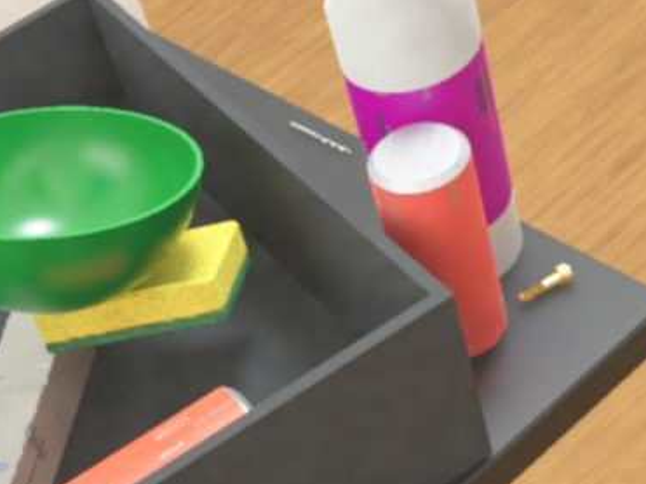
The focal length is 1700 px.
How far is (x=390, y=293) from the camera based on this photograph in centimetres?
87.6

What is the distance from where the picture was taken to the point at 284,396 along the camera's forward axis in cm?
79.5

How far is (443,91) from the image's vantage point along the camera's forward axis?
0.893 m

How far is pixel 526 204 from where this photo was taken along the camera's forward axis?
95.02 inches

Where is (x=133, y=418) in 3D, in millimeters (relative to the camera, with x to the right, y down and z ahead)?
(-109, 101, 970)

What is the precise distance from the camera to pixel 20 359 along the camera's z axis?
3.162 ft

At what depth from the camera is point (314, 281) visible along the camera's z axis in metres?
0.990

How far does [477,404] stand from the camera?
0.871 meters

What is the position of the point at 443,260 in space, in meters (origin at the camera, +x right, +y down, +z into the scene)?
(0.062, 0.010, 0.894)

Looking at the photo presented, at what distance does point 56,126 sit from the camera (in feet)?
3.188

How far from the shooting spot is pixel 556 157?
247.0 cm
